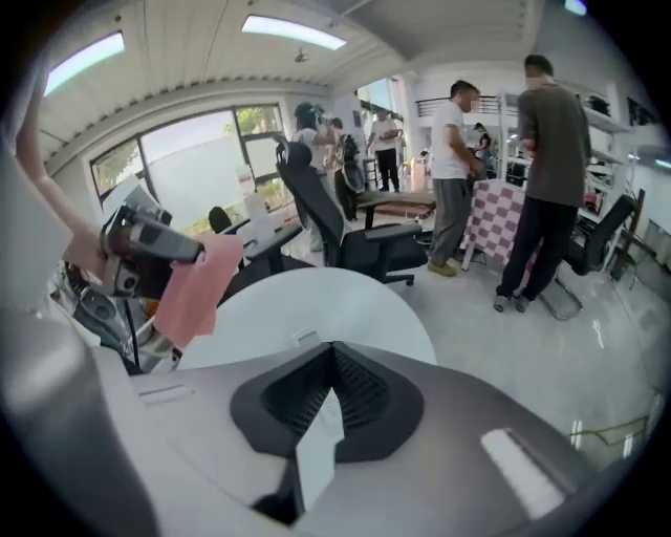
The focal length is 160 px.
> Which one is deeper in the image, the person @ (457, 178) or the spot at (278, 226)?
Ranking the spot at (278, 226) and the person @ (457, 178) by depth, the farther comes out as the spot at (278, 226).
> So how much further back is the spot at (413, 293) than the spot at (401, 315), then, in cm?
The front-to-back separation from the spot at (401, 315) back to the spot at (413, 293) is 89 cm.
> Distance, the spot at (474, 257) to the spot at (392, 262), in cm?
The distance separating the spot at (474, 257) and the spot at (392, 262) is roughly 131 cm.
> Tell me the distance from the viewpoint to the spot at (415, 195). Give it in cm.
Looking through the camera, the spot at (415, 195) is about 290 cm away.
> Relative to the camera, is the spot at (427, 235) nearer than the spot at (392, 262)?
no
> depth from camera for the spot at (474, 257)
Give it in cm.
The distance from the camera to the spot at (474, 257) comes out to 133 cm.
